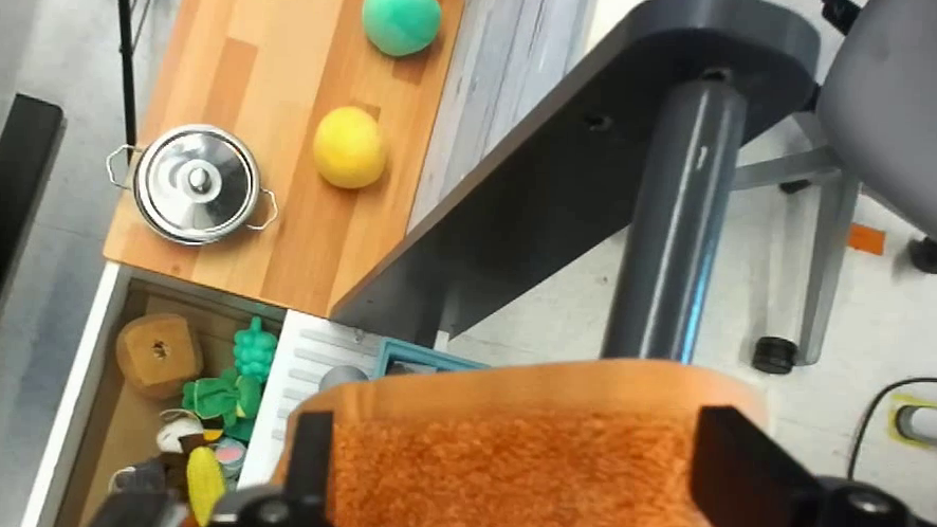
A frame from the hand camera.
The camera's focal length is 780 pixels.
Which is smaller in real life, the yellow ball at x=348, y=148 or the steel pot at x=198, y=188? yellow ball
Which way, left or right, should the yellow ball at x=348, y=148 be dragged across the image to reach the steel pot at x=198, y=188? left
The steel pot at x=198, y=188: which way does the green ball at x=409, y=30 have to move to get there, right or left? left
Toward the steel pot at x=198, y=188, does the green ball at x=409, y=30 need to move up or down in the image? down
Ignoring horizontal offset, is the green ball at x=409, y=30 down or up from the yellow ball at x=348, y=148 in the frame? up
